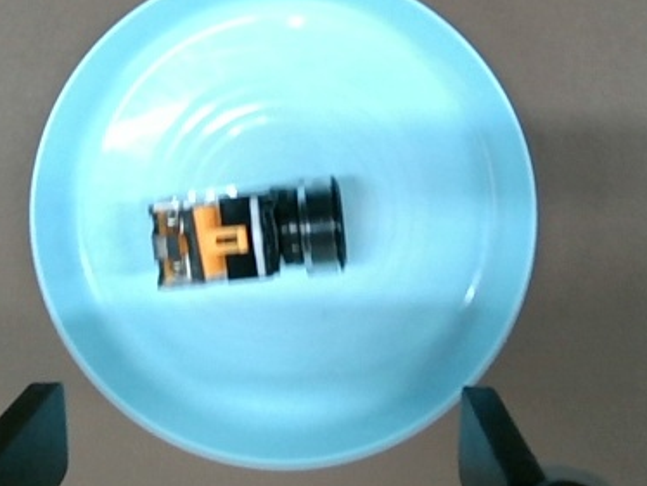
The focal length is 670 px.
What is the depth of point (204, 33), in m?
0.254
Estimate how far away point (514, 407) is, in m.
0.264
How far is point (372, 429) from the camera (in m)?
0.252
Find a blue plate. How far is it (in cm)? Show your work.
Location: (258, 75)
Endpoints: (32, 215), (535, 215)
Size in pixels = 535 - 32 = 503 px
Physical size ≈ 18.5 cm
Depth = focal length · physical size / size in pixels = 670 · 18.5 / 503 = 24.6 cm
